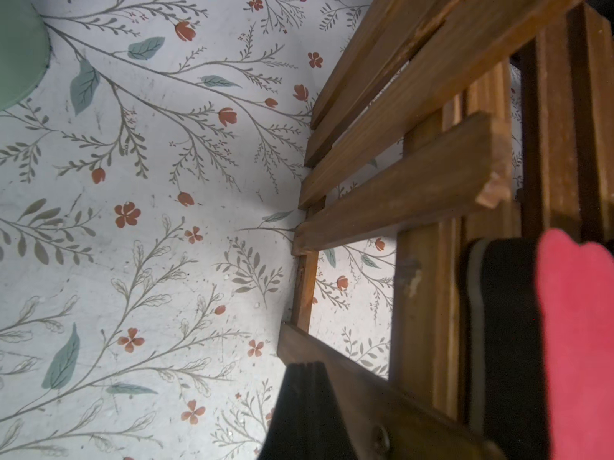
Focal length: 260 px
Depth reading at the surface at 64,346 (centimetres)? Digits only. 15.6
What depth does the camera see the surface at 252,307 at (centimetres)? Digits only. 19.9
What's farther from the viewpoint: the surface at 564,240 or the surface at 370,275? surface at 370,275
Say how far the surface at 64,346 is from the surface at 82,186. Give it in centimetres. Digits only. 9.6
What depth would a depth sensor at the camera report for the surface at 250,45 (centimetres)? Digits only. 23.1
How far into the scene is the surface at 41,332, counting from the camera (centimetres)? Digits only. 15.3
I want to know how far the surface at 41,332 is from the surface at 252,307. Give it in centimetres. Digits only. 12.7
